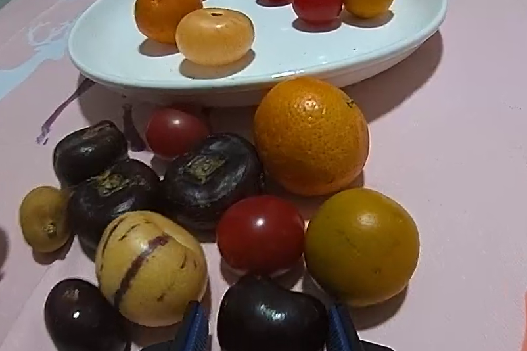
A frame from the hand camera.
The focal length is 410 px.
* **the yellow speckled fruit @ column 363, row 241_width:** 1.4 inches
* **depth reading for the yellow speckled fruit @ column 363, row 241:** 4.5 inches
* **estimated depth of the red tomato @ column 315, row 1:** 9.1 inches
